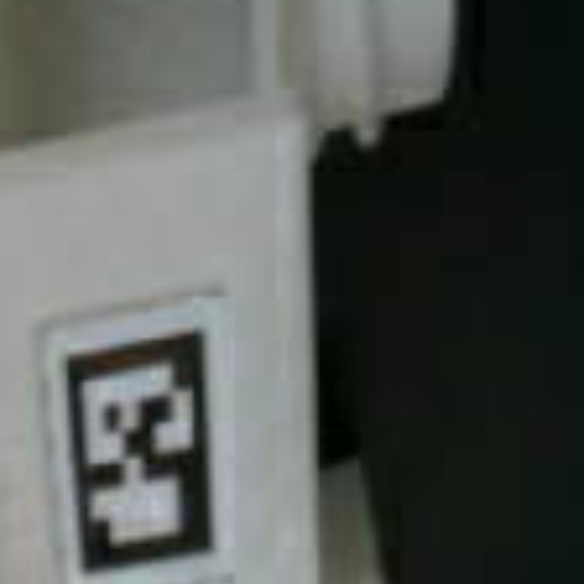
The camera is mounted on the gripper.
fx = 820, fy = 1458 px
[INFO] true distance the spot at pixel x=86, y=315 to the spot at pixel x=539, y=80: 9.9 centimeters
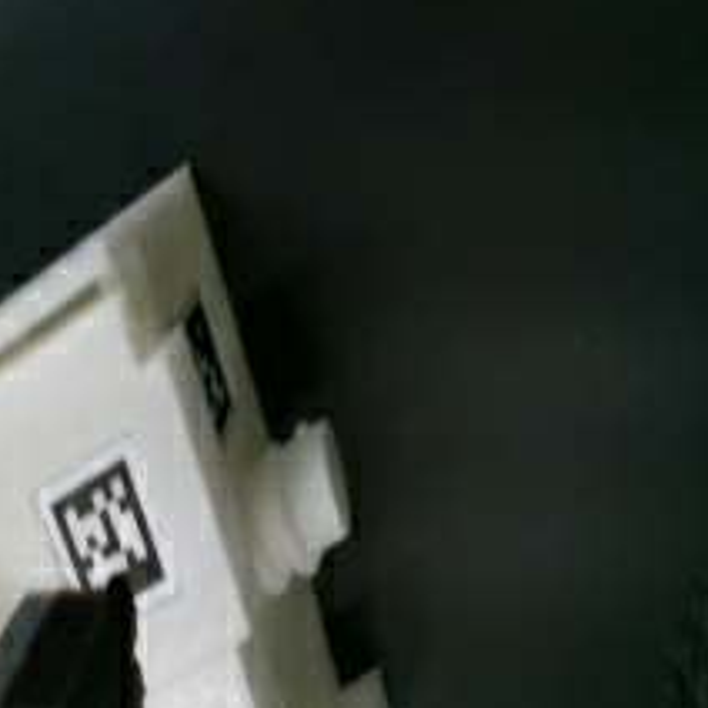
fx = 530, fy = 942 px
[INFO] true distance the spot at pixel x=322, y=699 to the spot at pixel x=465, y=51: 12.6 centimeters
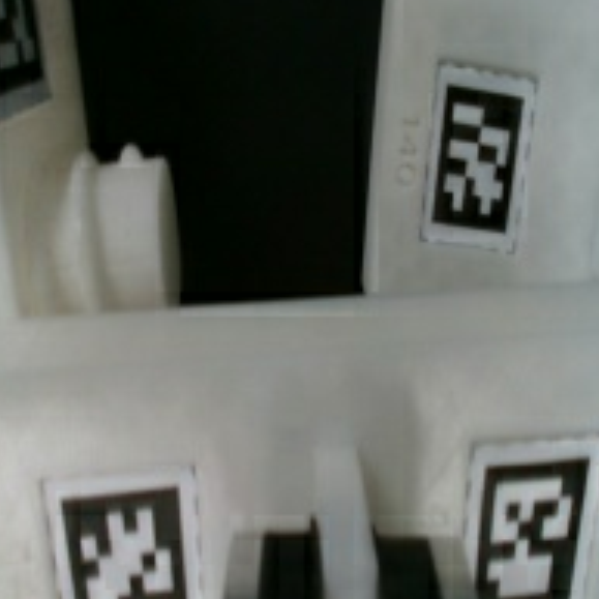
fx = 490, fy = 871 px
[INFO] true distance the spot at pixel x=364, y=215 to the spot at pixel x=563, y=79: 5.3 centimeters
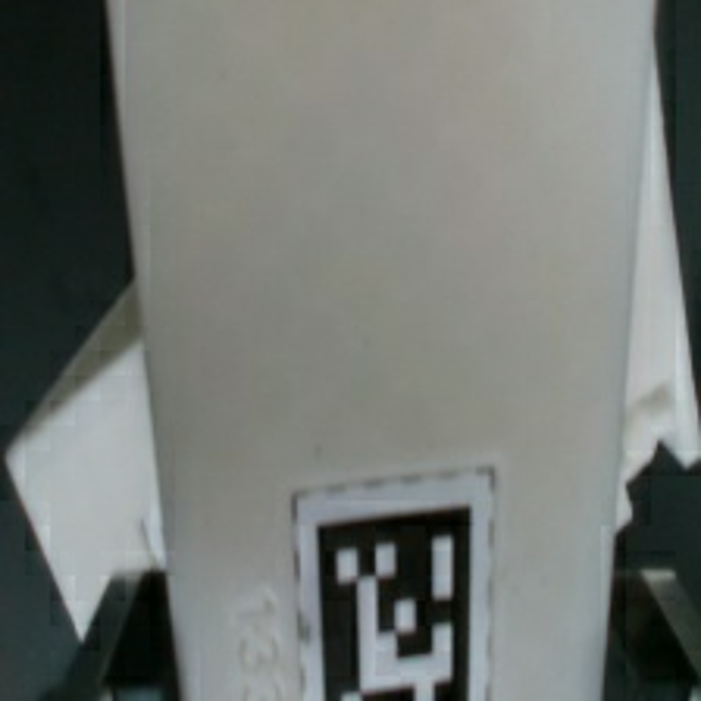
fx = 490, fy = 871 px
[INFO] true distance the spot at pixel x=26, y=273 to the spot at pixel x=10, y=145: 3.1 centimeters
